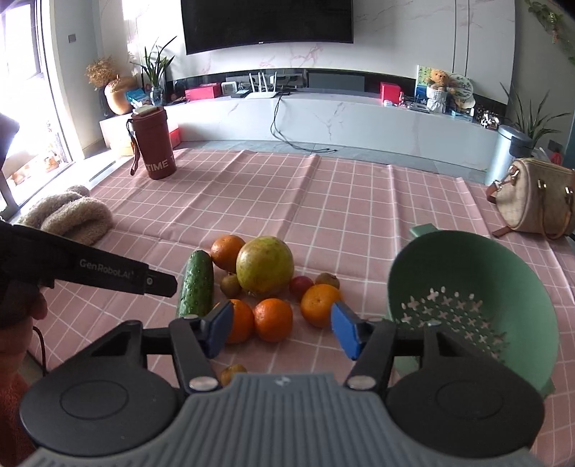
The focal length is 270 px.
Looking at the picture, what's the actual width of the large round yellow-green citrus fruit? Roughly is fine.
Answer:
approx. 6cm
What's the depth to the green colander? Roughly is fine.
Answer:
approx. 26cm
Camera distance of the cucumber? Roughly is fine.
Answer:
approx. 26cm
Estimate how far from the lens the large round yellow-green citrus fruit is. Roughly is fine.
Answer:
approx. 27cm
